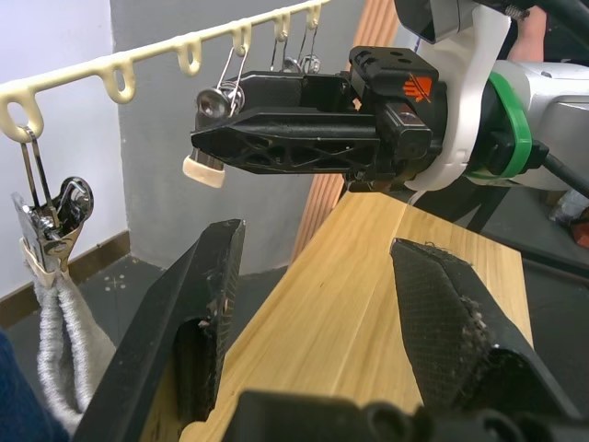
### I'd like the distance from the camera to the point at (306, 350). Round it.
~33 centimetres

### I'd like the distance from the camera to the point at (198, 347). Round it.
~6 centimetres

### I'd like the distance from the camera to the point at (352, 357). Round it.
~33 centimetres

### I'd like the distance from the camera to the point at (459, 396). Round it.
~7 centimetres

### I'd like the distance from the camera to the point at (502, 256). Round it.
~49 centimetres

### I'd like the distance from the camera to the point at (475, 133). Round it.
~14 centimetres

